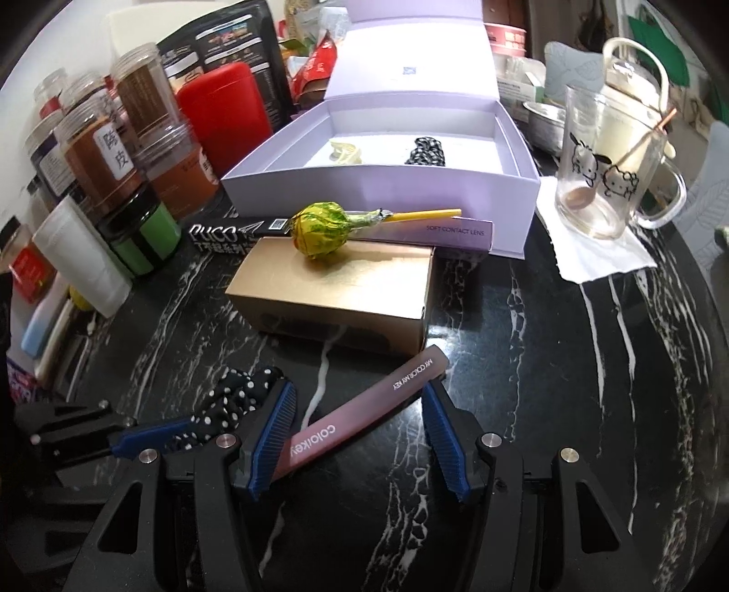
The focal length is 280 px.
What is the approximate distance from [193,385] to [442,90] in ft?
1.237

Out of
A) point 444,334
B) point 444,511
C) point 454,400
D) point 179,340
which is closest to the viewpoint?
point 444,511

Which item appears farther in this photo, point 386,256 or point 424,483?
point 386,256

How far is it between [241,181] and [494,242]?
18.0 cm

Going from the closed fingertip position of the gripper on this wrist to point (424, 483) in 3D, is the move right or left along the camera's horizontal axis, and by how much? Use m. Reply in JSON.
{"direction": "right", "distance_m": 0.027}

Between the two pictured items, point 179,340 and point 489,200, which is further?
point 179,340

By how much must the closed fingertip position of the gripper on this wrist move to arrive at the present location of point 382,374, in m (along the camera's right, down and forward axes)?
(0.011, -0.005, 0.006)

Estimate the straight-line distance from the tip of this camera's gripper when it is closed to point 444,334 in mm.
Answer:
51

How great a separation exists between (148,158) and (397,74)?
11.99 inches

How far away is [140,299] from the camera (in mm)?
211

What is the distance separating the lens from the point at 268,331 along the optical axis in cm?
15.6

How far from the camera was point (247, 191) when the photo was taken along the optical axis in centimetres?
18.5

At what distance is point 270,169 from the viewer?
0.230 metres

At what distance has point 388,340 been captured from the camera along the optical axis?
0.416ft

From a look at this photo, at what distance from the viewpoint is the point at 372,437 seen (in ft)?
0.386

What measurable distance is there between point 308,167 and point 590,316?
0.197 meters

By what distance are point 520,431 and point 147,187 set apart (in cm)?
33.8

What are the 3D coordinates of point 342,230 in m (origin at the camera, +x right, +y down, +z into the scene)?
(-0.007, -0.036, 0.122)

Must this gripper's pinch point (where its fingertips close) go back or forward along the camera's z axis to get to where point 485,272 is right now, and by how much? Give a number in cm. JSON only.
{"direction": "forward", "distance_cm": 3.1}

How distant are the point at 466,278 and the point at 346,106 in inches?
11.37

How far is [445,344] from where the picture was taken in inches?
5.42

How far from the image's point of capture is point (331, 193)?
0.168 meters

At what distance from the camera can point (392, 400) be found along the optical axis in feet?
0.377

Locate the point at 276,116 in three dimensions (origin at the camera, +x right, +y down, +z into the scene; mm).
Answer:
(-126, -297, 342)

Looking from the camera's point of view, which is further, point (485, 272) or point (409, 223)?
point (485, 272)

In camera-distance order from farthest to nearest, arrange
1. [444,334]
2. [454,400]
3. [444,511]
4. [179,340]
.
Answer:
[179,340] → [444,334] → [454,400] → [444,511]

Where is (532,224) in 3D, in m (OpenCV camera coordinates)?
(0.133, -0.066, 0.177)
